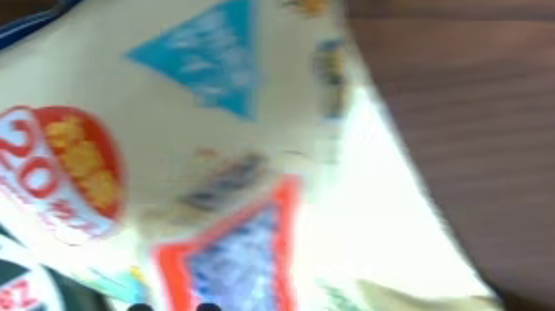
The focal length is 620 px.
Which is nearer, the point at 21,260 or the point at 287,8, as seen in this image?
the point at 287,8

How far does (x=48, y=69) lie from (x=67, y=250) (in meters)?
0.042

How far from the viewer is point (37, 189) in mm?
134

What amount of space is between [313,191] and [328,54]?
0.034 metres

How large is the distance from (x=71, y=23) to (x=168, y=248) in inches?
2.23

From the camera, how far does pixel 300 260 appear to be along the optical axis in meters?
0.168

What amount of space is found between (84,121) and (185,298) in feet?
0.153

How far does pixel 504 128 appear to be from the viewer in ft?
0.683

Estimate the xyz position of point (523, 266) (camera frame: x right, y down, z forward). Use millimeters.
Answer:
(75, 34, 213)

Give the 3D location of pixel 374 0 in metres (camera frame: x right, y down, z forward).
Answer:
(0.029, -0.049, 0.200)

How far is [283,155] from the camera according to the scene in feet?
0.490

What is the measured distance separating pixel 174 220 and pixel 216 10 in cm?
4.9

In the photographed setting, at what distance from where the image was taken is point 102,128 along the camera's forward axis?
5.31 inches

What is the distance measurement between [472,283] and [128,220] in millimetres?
118

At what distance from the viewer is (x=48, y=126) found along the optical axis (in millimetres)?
133

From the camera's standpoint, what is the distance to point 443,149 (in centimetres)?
20.6

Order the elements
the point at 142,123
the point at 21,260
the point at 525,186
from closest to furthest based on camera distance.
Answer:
1. the point at 142,123
2. the point at 21,260
3. the point at 525,186

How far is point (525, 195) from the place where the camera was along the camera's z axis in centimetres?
21.1

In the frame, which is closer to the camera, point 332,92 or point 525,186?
point 332,92

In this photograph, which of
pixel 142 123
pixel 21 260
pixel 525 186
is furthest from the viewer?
pixel 525 186

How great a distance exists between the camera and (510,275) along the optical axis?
212mm

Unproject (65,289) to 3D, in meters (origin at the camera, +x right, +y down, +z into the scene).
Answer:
(-0.060, 0.038, 0.170)
